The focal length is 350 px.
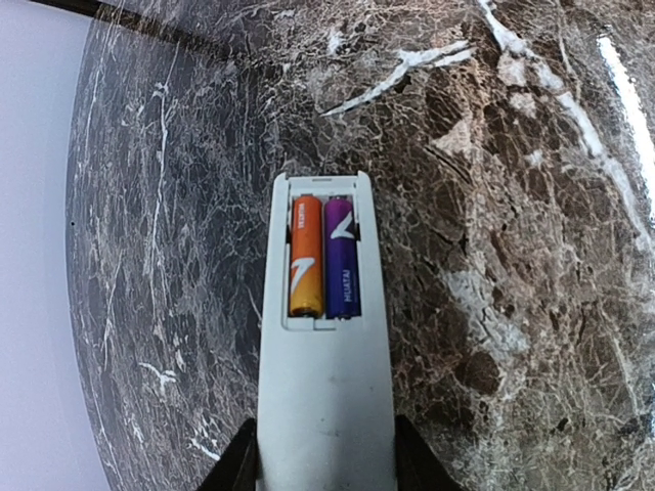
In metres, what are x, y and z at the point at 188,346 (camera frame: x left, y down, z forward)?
(0.089, 0.068, 0.222)

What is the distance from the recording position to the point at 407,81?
0.127 metres

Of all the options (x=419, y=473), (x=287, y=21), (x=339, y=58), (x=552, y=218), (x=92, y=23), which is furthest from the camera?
(x=92, y=23)

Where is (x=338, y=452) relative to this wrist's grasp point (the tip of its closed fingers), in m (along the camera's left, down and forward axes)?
(-0.002, -0.004, -0.018)

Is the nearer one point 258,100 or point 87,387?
point 258,100

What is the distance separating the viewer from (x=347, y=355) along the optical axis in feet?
0.295

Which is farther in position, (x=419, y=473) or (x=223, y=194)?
(x=223, y=194)

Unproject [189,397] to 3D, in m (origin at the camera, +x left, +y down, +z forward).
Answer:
(0.093, 0.108, 0.225)

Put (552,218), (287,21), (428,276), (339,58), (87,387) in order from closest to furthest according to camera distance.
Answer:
(552,218)
(428,276)
(339,58)
(287,21)
(87,387)

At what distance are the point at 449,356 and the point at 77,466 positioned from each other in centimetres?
65.0

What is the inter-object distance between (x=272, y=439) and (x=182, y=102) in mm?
235

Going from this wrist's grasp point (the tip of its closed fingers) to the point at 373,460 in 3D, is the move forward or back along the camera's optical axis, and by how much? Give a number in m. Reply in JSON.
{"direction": "back", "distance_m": 0.019}

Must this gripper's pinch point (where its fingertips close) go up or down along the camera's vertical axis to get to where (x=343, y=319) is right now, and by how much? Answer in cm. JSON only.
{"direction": "up", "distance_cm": 3.3}

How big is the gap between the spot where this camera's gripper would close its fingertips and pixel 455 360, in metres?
0.055

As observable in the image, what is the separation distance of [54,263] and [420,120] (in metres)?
0.602

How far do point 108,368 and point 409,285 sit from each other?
1.219 ft

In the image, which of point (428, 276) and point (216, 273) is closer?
point (428, 276)

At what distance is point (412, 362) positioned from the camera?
0.418 ft

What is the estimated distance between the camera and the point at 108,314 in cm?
32.6

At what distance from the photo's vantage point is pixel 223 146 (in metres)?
0.198

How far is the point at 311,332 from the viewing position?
94mm

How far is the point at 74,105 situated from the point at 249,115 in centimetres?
53.4

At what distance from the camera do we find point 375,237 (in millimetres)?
111

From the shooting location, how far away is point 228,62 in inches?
7.81

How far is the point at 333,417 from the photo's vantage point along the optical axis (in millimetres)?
80

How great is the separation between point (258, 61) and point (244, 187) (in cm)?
7.5

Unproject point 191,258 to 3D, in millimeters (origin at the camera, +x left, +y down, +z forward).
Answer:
(82, 7, 217)
